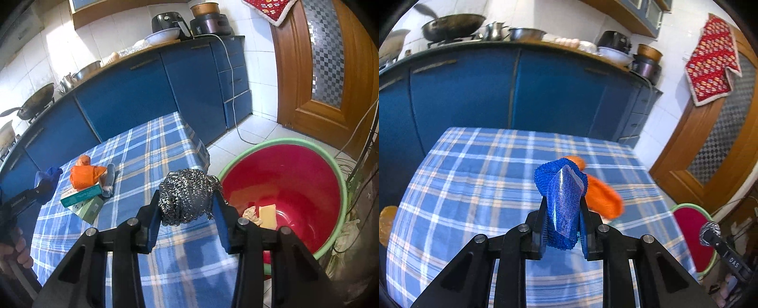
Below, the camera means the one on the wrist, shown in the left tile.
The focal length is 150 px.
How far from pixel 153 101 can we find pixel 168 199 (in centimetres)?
71.5

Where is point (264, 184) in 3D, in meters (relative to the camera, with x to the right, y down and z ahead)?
(0.202, 0.073, 0.338)

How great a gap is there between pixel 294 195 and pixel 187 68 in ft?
2.649

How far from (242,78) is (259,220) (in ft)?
3.700

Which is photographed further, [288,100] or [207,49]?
[288,100]

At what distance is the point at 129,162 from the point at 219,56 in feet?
3.095

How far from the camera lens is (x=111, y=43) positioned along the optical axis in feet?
2.483

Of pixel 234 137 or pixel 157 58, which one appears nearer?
pixel 157 58

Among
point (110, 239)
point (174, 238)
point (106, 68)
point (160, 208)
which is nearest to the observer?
point (110, 239)

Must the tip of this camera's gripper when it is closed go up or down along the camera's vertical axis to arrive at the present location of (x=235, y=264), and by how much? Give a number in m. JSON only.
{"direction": "down", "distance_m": 0.077}

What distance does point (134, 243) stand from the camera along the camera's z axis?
62 millimetres

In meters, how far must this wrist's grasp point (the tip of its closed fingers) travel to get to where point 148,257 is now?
0.105

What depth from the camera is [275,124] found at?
112.3 centimetres

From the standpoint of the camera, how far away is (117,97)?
590 millimetres

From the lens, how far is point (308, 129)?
0.849 m

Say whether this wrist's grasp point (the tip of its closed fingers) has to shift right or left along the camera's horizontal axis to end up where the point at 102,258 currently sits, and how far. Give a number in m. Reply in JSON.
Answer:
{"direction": "left", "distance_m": 0.047}

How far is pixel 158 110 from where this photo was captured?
75.9cm

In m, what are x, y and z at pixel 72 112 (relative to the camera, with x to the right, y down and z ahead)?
(-0.523, -0.201, 0.483)

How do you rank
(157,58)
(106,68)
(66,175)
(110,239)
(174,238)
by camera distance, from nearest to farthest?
(110,239)
(174,238)
(66,175)
(106,68)
(157,58)

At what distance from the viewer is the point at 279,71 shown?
30.55 inches

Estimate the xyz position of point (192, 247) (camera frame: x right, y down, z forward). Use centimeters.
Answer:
(0.6, 10.5, 14.5)

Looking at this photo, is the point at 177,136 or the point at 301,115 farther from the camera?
the point at 301,115

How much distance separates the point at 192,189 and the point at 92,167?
0.759ft

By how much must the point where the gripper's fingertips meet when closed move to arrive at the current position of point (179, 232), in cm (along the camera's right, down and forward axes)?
(-1.1, 5.8, 3.5)

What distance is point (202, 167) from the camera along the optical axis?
9.71 inches

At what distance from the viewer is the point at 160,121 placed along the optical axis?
16.55 inches

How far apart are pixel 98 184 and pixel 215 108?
95.3 centimetres
